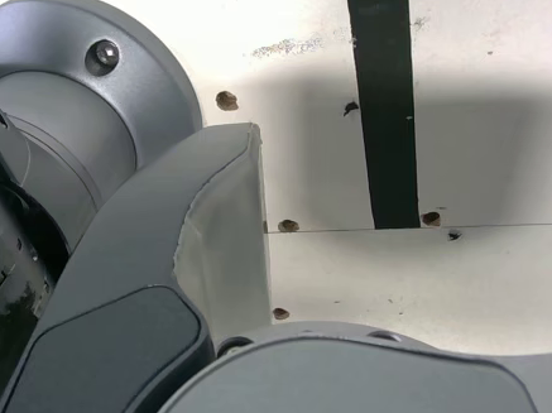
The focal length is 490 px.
Operator: What's the distance to the straight black strip at (380, 58) from the camera position? In mm, please. Answer in a sentence. Write "not visible" for anything that's not in the picture.
Robot: The estimated depth of the straight black strip at (380, 58) from the camera is 177 millimetres.
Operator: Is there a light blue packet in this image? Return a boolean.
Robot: False
